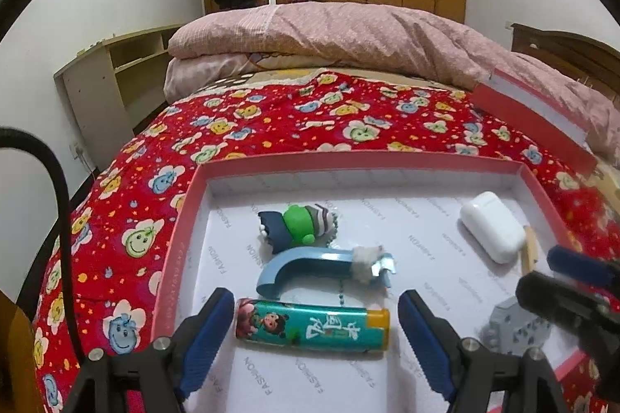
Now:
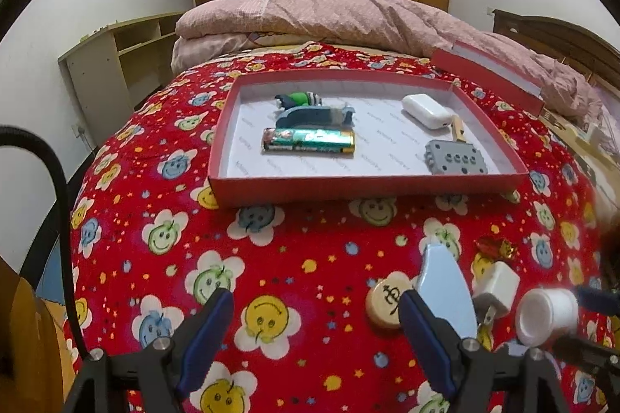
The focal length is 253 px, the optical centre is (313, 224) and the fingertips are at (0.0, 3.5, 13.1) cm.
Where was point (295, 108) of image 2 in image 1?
[290, 253]
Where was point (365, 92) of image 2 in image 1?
[405, 184]
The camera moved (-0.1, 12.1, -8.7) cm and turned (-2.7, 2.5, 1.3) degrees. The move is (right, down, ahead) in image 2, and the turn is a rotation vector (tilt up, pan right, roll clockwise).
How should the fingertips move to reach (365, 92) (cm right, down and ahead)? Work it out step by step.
In image 1: (405, 184)
Lens distortion: too large to triangulate
Depth ≈ 27.5 cm
Right of the camera ≈ 6.3 cm
Down from the camera ≈ -16.1 cm
Offset = (right, down, depth) - fingertips = (6.3, -16.1, 27.5) - (0.0, 3.5, 13.1) = (6.3, -19.6, 14.4) cm
Is that point where the fingertips would close? no
